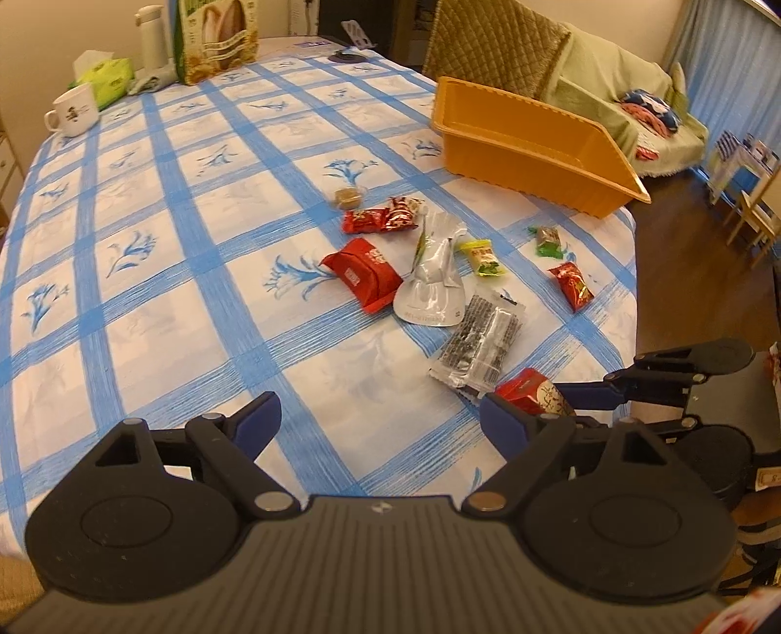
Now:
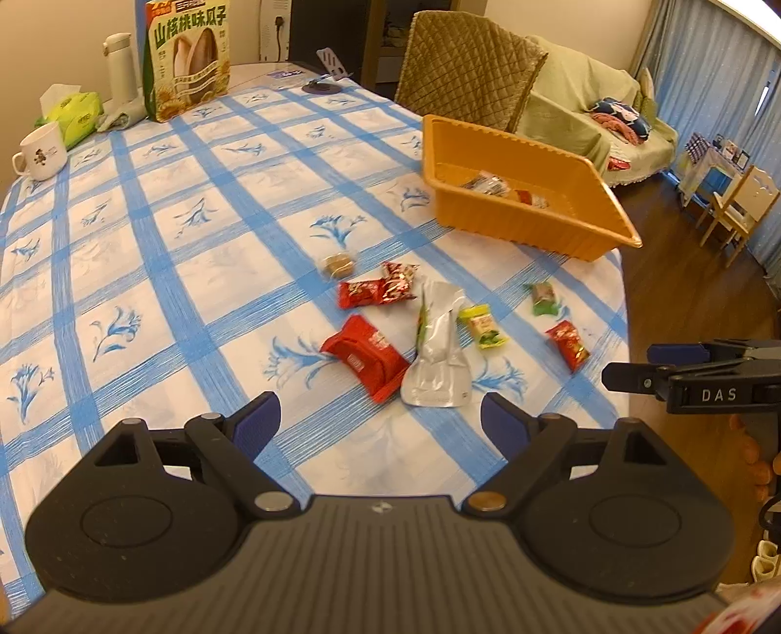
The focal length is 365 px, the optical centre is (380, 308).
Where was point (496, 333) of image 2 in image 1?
[496, 264]
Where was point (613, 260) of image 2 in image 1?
[625, 221]
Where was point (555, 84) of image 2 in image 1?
[584, 72]
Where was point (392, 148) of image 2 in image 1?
[409, 108]
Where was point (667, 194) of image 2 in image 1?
[696, 191]
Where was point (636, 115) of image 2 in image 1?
[666, 108]
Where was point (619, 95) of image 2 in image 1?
[650, 88]
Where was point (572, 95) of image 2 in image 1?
[602, 84]
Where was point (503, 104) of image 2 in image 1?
[527, 81]
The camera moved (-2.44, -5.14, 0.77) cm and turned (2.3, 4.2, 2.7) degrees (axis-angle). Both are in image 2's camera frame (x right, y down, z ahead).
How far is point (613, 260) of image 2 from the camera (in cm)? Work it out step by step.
Same point in image 1: (625, 221)
Lens distortion: too large to triangulate
Estimated depth ~ 42.5 cm
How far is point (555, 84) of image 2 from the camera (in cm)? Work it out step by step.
Same point in image 1: (584, 72)
Lens distortion: too large to triangulate
Estimated depth ~ 181.0 cm
